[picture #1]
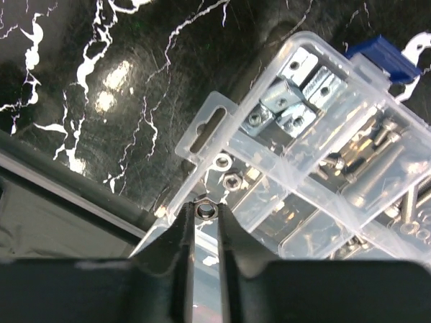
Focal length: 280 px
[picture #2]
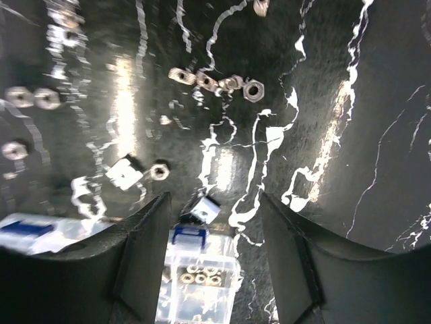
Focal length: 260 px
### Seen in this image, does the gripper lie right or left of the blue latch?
right

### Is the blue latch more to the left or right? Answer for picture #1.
right

